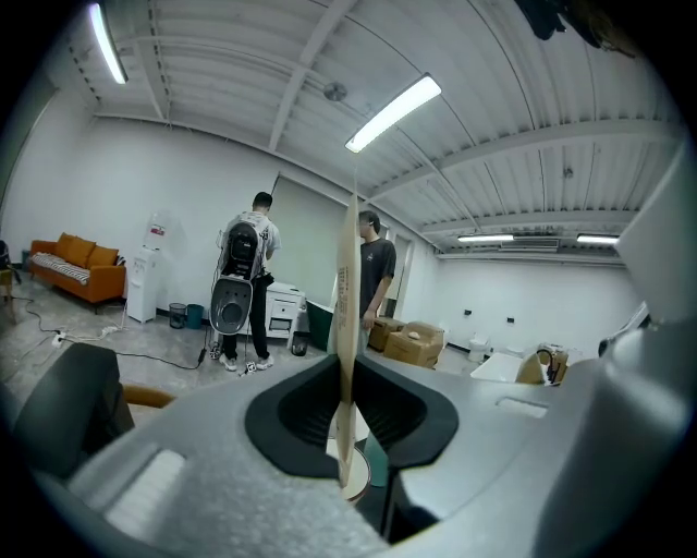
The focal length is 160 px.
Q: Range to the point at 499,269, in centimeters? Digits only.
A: 325.2
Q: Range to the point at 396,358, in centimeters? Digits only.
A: 225.2
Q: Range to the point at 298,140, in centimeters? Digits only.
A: 199.4
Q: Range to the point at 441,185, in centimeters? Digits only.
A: 228.6
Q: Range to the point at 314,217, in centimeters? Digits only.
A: 283.2
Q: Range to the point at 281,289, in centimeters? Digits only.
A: 198.7
